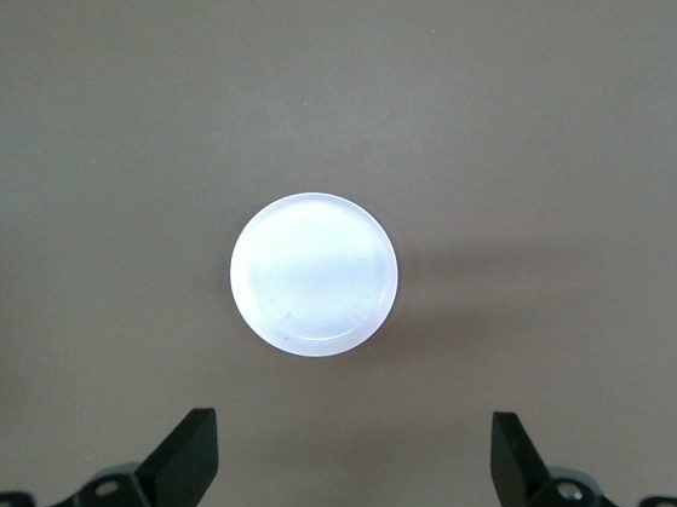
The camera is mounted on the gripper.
The true width of the white plate is 18.4 cm.
Seen from the camera, the white plate lies at a depth of 53.5 cm.
